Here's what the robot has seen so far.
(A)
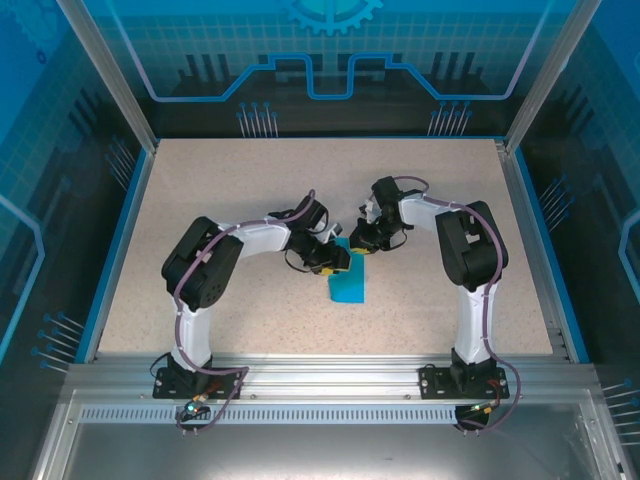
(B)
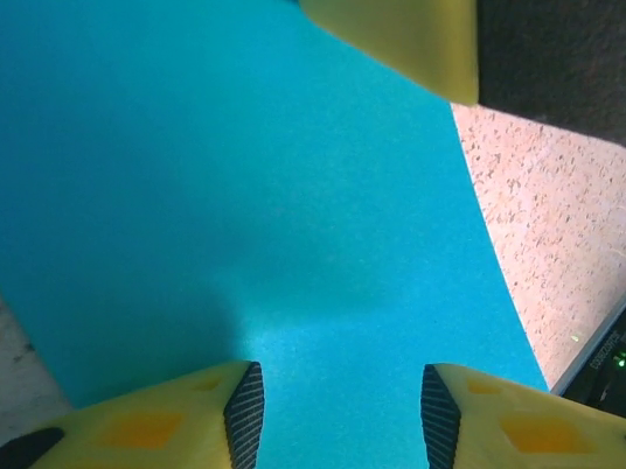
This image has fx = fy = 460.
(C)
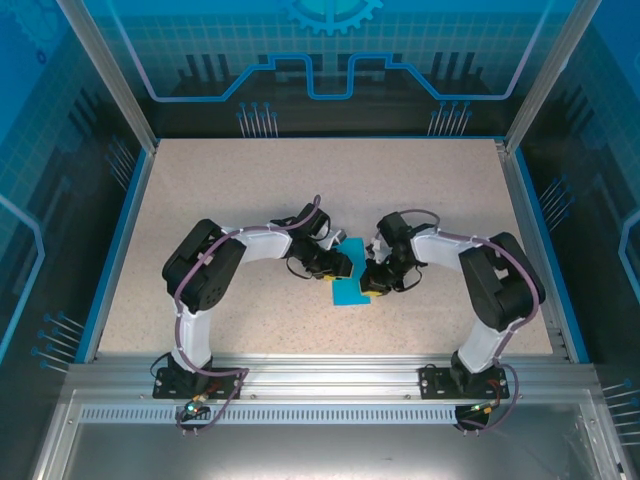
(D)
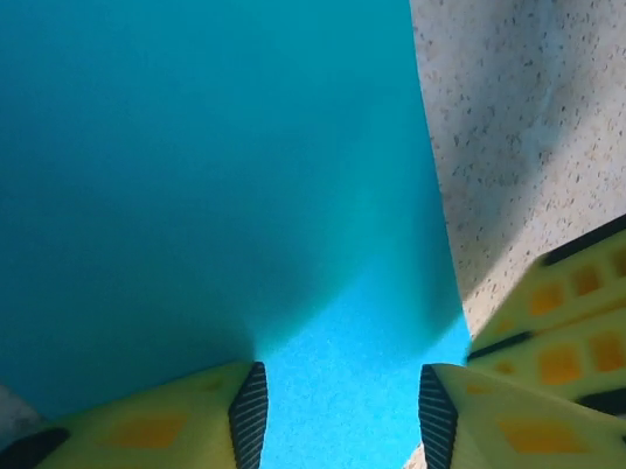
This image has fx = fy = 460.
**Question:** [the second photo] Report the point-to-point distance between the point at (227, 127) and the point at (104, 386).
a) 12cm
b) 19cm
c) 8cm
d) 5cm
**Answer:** d

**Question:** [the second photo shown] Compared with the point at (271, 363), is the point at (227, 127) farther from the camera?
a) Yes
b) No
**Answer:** b

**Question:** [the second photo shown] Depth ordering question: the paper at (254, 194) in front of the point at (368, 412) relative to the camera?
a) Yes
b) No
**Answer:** a

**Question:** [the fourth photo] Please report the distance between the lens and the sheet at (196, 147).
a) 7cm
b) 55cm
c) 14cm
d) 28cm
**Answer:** a

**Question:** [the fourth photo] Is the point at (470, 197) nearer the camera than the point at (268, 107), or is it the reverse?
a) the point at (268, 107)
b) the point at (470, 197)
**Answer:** a

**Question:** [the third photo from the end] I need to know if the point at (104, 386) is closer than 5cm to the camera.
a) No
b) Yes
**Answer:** a

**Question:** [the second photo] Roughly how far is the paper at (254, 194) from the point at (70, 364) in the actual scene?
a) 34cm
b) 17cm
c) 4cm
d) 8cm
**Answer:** c

